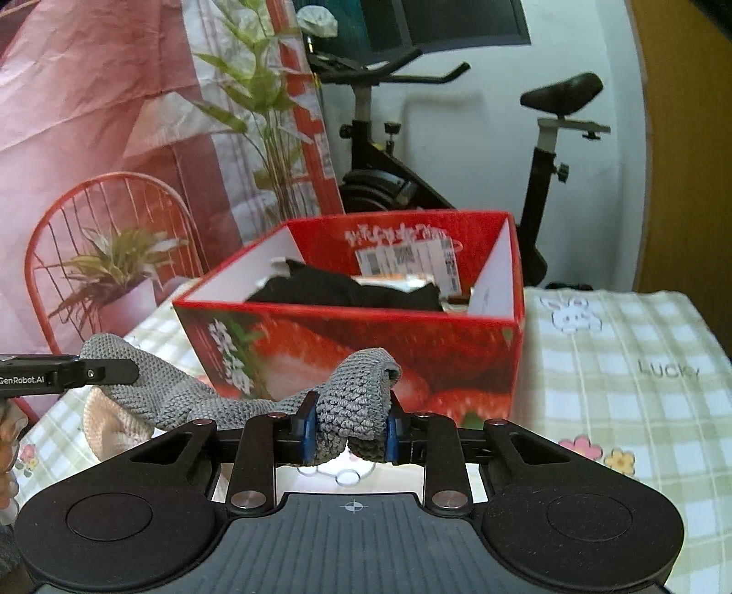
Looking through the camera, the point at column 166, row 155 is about 609 mm away.
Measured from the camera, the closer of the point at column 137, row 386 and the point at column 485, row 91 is the point at column 137, row 386.
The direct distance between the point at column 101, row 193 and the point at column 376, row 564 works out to 747 mm.
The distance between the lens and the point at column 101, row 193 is 514 mm.
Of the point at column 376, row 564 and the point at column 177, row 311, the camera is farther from the point at column 177, row 311.
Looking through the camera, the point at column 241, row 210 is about 813 mm away.
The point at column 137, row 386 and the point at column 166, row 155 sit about 621 mm from each other.
